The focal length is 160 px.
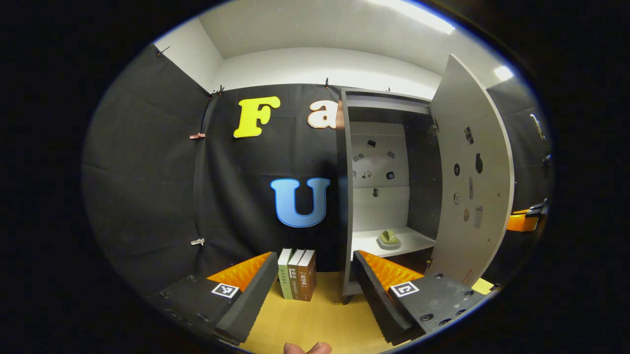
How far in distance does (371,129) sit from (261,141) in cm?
59.9

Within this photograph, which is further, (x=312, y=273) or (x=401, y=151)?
(x=401, y=151)

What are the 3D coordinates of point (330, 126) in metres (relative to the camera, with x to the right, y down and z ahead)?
(0.096, -0.354, 0.878)

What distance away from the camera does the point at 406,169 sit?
2.351 feet

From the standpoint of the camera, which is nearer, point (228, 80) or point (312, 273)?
point (312, 273)

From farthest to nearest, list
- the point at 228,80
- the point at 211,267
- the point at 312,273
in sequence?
1. the point at 228,80
2. the point at 211,267
3. the point at 312,273

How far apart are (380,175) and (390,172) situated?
0.200 ft

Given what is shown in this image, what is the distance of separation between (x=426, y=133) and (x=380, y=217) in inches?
19.48

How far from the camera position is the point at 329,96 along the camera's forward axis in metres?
0.899

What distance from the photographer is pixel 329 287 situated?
24.56 inches

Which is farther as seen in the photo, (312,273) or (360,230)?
(360,230)

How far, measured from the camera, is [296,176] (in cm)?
83.7

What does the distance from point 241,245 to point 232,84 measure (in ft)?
4.073

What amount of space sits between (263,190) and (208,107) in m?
0.746

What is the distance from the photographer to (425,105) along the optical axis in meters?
0.464

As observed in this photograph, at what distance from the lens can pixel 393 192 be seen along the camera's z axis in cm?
71.2

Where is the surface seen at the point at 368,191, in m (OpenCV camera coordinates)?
(0.262, 0.071, 0.721)

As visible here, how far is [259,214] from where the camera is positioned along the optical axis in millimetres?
797

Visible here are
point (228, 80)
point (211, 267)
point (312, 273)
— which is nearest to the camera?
point (312, 273)

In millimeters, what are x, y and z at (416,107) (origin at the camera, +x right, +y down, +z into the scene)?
(412, -326, 469)

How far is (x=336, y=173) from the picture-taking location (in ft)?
2.823

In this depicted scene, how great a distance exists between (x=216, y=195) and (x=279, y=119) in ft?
2.016

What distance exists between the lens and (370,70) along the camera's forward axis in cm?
91.4
